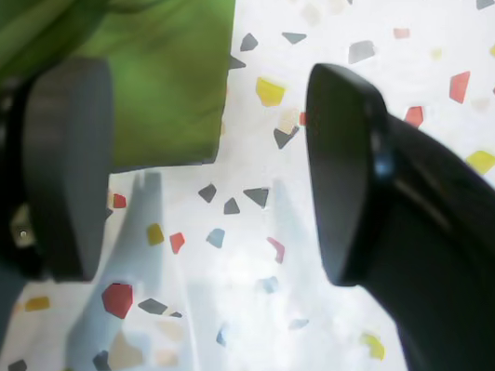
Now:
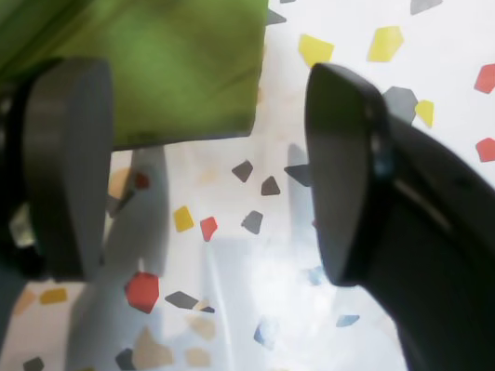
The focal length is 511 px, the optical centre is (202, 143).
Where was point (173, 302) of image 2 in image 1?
[145, 308]
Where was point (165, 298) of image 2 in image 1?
[138, 304]
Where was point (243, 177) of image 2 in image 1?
[208, 198]
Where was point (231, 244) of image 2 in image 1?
[196, 256]
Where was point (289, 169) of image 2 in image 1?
[248, 192]
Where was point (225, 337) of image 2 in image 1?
[191, 339]
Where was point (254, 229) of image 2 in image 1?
[217, 243]
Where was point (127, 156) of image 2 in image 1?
hidden
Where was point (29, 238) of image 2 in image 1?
on the gripper
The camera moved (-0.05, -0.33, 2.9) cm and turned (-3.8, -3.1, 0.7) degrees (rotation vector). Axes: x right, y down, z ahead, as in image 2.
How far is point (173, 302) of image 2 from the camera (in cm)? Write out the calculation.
Match in image 1: (145, 308)
Lens distortion: small
Without the rotation = (145, 308) rotated by (3.8, 3.1, -0.7) degrees = (175, 271)
Shift in y = 271 - 302 = -31 px
Pixels from centre = 271 - 143 = 128 px
Depth = (focal length · move down - pixels from centre · move ahead) / shift = (511 · (-0.33) - 128 · 2.9) / (-31) = (-168.63 - 371.2) / (-31) = -539.83 / (-31) = 17.4 cm
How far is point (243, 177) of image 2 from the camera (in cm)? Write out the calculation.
Match in image 1: (208, 198)
Lens distortion: small
Without the rotation = (208, 198) rotated by (3.8, 3.1, -0.7) degrees = (236, 164)
Shift in y = 164 - 177 = -13 px
Pixels from centre = 164 - 143 = 21 px
Depth = (focal length · move down - pixels from centre · move ahead) / shift = (511 · (-0.33) - 21 · 2.9) / (-13) = (-168.63 - 60.9) / (-13) = -229.53 / (-13) = 17.7 cm
